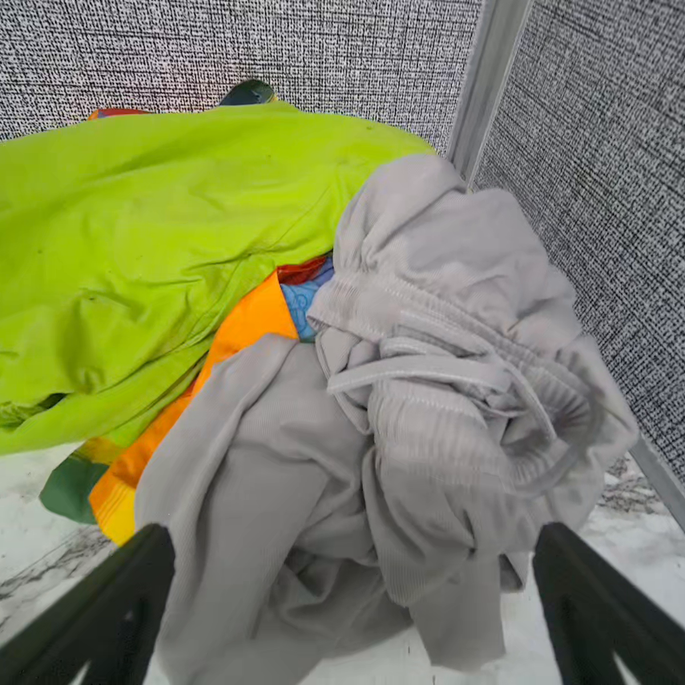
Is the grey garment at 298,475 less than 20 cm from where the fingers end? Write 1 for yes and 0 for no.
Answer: 1
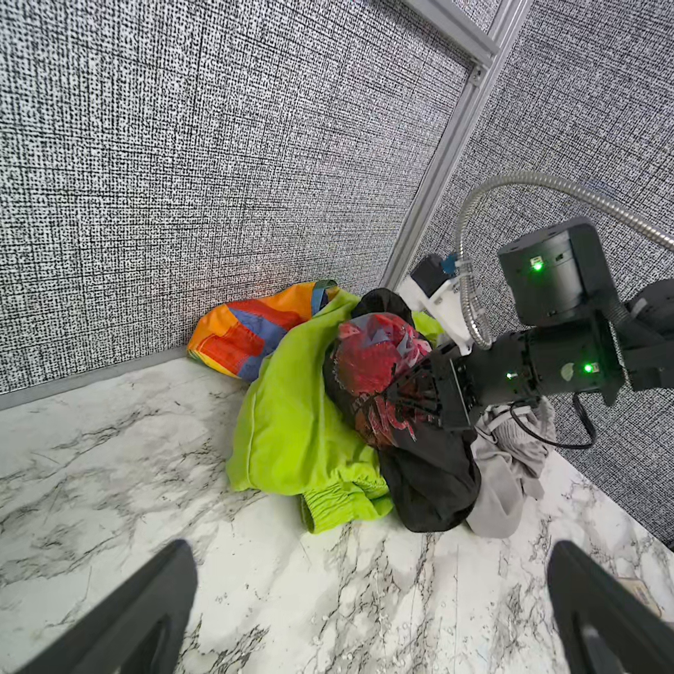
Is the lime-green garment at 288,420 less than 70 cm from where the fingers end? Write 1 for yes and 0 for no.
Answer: 1
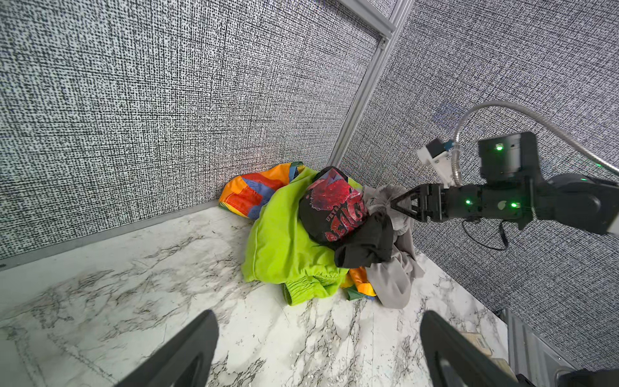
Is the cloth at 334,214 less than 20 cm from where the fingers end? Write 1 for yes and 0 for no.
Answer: 0
